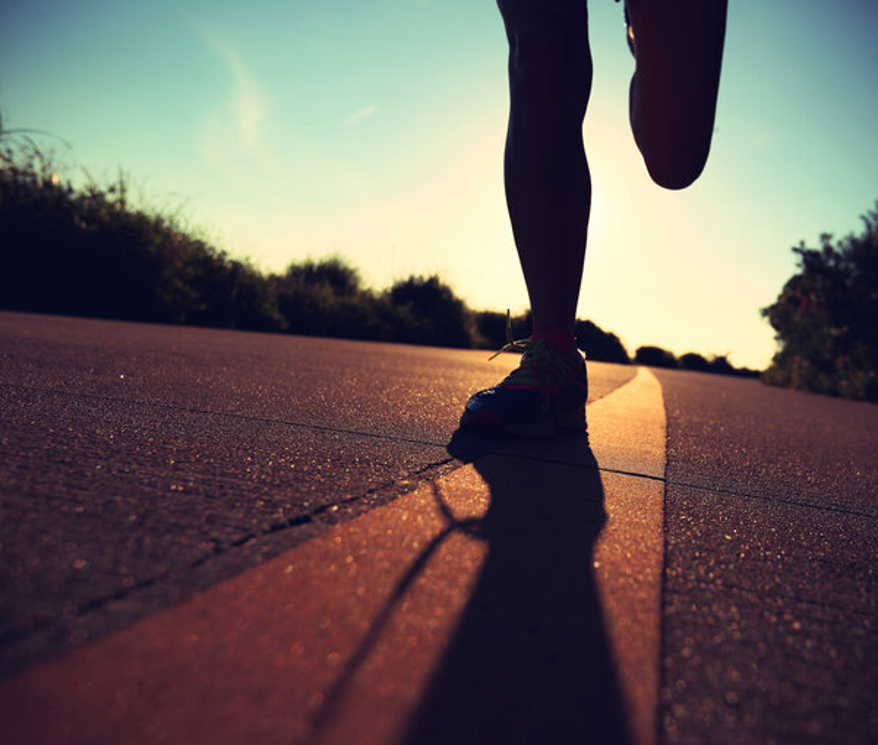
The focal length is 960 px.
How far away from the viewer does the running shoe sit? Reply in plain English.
I'd estimate 4.3 ft.
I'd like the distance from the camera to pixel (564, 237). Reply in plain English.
Roughly 4.7 ft from the viewpoint.
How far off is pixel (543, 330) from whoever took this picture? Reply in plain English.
About 4.7 ft.
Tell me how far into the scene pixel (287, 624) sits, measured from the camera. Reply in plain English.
That's 2.2 ft.
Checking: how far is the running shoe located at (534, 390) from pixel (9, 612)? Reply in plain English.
2.6 ft or so.
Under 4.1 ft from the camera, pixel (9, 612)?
Yes.
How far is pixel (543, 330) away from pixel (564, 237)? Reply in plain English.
That's roughly 0.5 ft.
